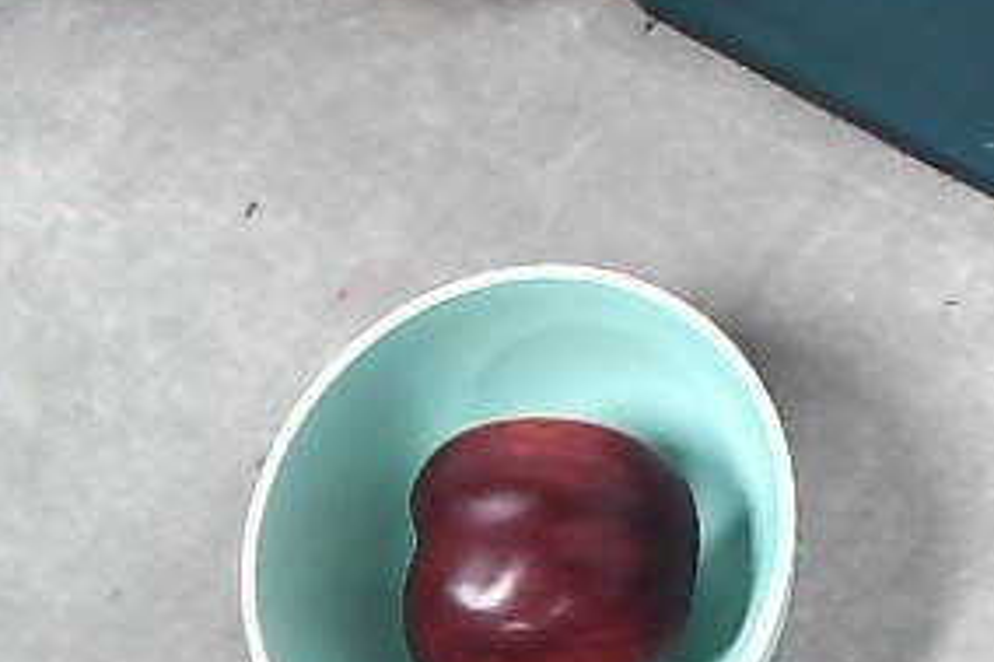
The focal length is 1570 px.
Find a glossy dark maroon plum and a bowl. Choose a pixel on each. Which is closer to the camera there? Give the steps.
Glossy dark maroon plum: pixel (551, 576), depth ≈ 31.8 cm
Bowl: pixel (537, 338), depth ≈ 36.4 cm
Compare the depths: 31.8 < 36.4
Closer to the camera: glossy dark maroon plum
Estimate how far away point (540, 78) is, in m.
0.431
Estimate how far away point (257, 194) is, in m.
0.445
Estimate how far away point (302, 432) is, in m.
0.347
